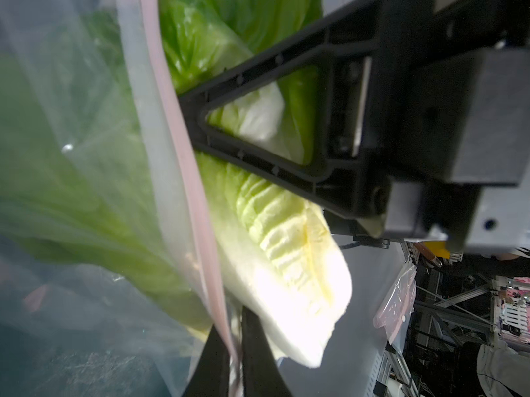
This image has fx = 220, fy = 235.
[INFO] forward distance from the gripper tips along the gripper's axis to the cabbage at (285, 268): 9 millimetres.
[INFO] sideways offset of the cabbage at (285, 268) from fingertips: Right 20 millimetres.
[INFO] the cabbage at (285, 268) up/down from approach axis (gripper frame): Up 18 millimetres.
